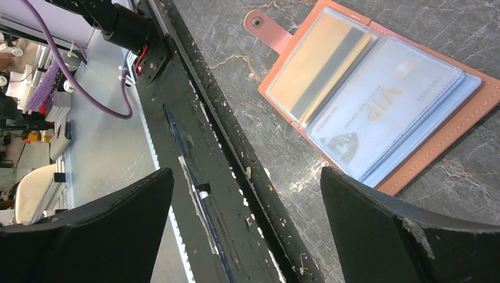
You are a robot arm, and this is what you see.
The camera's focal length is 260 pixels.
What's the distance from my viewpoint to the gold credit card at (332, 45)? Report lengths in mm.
212 millimetres.
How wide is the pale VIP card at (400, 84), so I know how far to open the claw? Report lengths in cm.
6.0 centimetres.
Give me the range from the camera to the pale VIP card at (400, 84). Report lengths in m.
0.173 metres.
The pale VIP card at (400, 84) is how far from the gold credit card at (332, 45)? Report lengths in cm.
6.6 centimetres.
